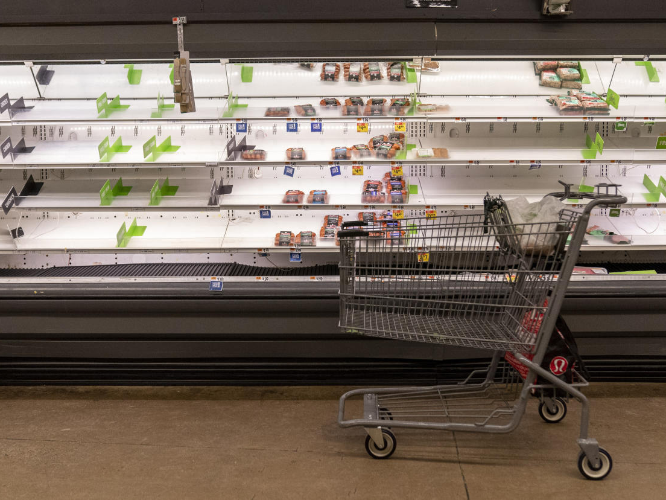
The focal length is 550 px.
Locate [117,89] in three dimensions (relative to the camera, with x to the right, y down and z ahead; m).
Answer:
(-1.42, -1.06, 3.60)

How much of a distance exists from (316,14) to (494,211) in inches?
59.1

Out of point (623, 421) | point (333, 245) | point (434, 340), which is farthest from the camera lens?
point (333, 245)

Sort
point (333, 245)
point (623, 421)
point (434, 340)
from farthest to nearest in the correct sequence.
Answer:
point (333, 245) > point (623, 421) > point (434, 340)

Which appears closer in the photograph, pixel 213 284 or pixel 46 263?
pixel 213 284

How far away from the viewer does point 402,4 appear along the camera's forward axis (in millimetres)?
3007

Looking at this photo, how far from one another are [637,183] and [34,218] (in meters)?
4.19

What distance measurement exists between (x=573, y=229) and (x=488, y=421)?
41.2 inches

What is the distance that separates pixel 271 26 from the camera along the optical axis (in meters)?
3.01

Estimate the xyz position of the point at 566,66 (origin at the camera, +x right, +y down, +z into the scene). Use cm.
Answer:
(153, -120, 359)

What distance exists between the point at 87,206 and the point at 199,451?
67.5 inches

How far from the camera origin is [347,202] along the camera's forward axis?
11.7 ft

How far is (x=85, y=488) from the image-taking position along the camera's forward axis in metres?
2.43

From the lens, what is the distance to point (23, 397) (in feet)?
10.7

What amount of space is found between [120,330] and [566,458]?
99.4 inches

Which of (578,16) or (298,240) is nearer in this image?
(578,16)

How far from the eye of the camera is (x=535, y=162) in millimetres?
3350

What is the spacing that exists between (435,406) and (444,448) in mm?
239

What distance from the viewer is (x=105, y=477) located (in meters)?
2.51

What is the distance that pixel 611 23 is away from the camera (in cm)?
299

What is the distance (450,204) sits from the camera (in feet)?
11.3

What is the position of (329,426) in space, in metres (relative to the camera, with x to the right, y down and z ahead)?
(-0.02, 0.94, 2.92)

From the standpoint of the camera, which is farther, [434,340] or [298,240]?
[298,240]
